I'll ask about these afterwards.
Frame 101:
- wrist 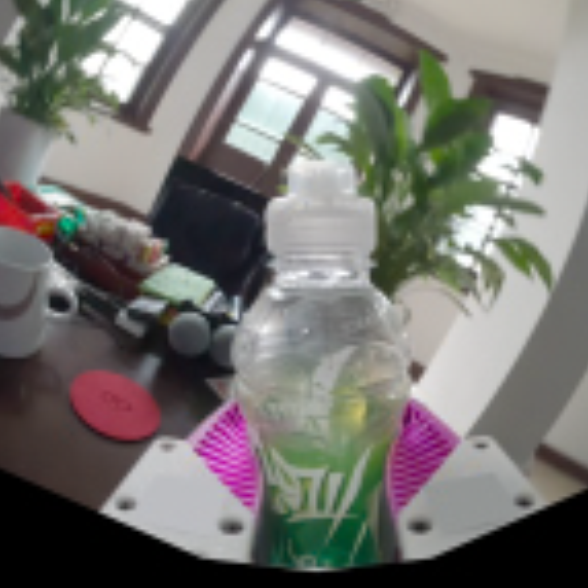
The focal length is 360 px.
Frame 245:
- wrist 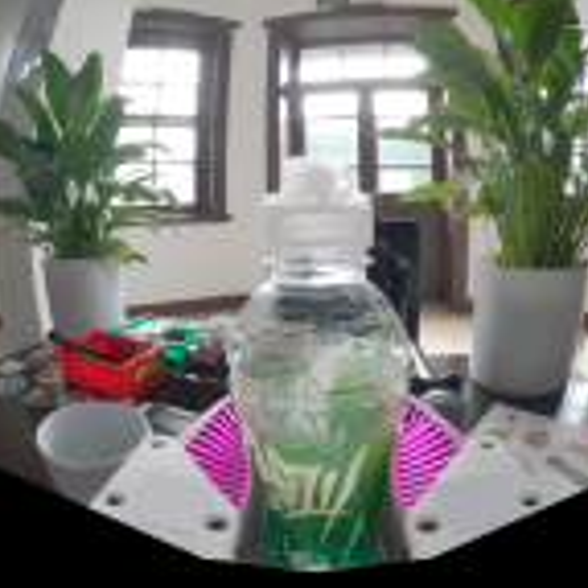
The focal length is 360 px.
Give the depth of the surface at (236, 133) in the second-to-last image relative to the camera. about 3.25 m
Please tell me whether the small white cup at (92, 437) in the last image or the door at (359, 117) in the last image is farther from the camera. the door
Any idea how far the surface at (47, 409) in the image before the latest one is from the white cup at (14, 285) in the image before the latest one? about 0.10 m
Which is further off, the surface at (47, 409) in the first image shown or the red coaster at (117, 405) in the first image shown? the red coaster at (117, 405) in the first image shown
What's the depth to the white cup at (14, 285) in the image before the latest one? about 0.23 m
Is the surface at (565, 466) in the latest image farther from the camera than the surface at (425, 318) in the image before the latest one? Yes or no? no
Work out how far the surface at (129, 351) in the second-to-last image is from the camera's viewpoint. about 0.38 m
